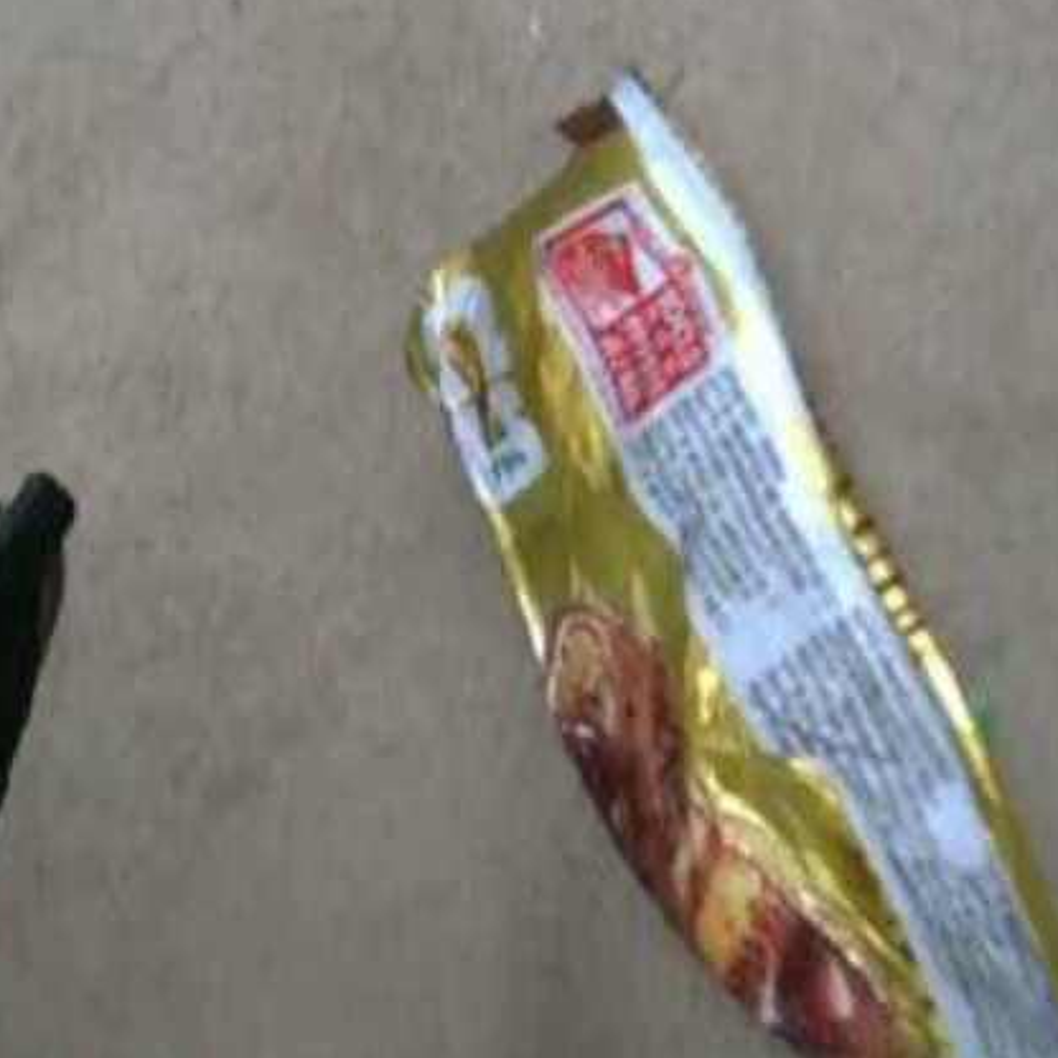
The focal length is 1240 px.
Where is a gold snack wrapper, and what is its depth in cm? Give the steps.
Position in the image: (743, 754)
Opposite edges: (623, 854), (963, 691)
Span in pixels = √((963 - 623)² + (854 - 691)²) = 377 px
True span ≈ 6.9 cm
Depth = focal length · true span / span in pixels = 1240 · 6.9 / 377 = 22.7 cm
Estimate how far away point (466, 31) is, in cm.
29.0
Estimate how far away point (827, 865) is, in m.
0.223
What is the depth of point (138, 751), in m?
0.255
